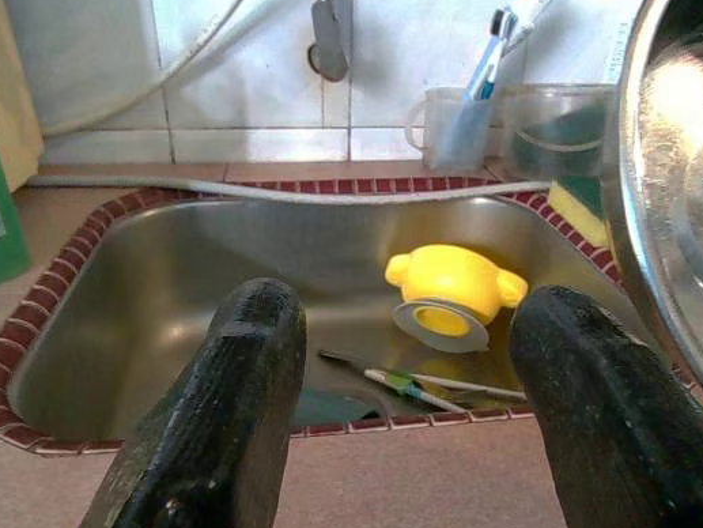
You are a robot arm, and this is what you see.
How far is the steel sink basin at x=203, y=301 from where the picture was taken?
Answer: 553mm.
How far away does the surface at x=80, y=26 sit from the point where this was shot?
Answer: 521mm.
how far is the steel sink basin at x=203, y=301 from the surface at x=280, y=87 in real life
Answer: 231mm.
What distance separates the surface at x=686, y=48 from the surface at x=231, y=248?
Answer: 439mm.
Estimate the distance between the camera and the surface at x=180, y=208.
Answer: 518mm.
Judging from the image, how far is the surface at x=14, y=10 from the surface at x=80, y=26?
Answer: 55mm.
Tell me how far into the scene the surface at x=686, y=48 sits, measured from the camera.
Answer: 174mm.
